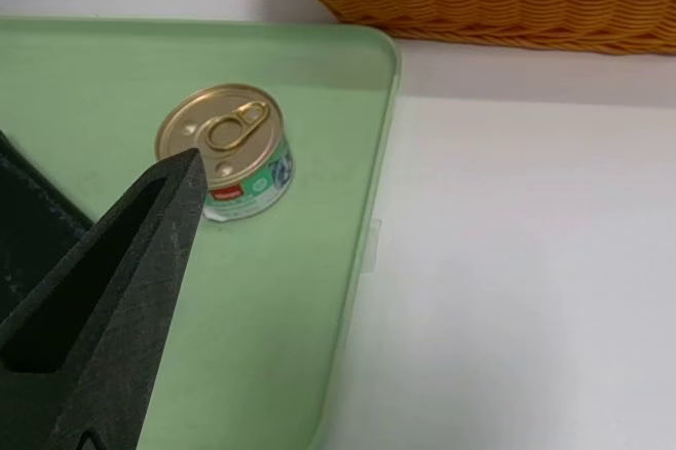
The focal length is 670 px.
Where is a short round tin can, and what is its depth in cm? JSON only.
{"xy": [227, 123], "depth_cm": 34.4}
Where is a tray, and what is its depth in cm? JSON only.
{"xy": [77, 82], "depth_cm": 42.2}
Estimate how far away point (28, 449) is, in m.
0.06
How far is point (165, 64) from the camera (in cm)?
42.3
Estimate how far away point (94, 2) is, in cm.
46.9
